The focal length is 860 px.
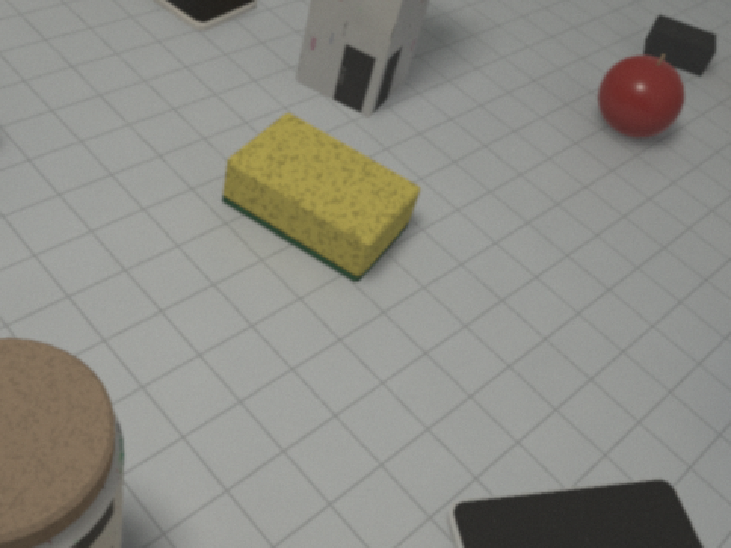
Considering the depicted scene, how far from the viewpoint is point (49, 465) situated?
296mm

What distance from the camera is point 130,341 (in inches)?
19.70

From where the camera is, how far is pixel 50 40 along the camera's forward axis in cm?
66.6

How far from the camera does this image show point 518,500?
47.8 centimetres

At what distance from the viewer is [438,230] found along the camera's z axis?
620 millimetres

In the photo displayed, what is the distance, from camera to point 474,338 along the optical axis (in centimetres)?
55.9

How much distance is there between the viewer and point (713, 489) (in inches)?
20.56
